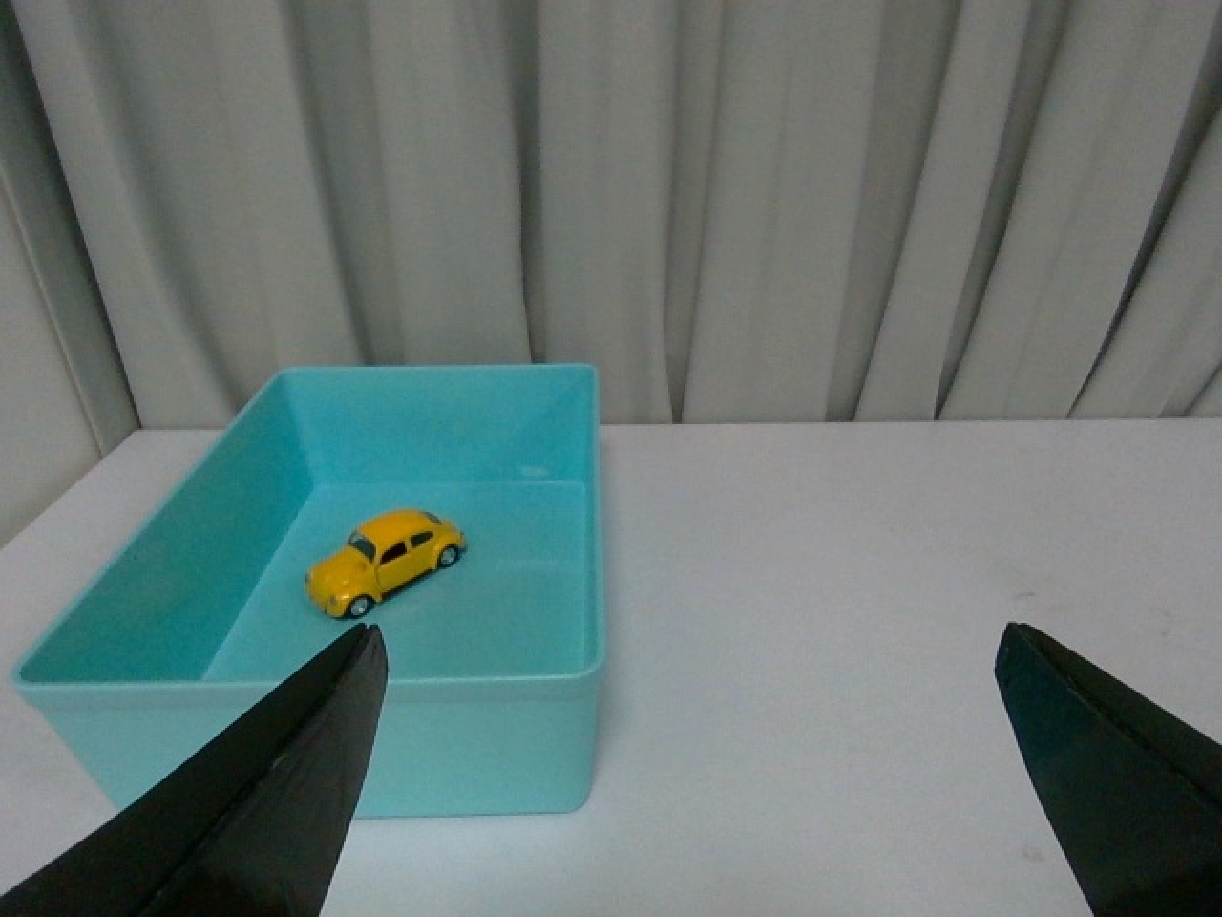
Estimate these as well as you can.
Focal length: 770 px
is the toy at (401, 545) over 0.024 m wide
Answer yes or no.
yes

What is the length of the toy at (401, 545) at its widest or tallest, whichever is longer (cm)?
9.2

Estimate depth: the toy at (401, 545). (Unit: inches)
18.3

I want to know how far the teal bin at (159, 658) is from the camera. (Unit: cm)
39.8

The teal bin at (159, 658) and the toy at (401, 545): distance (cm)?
13.9

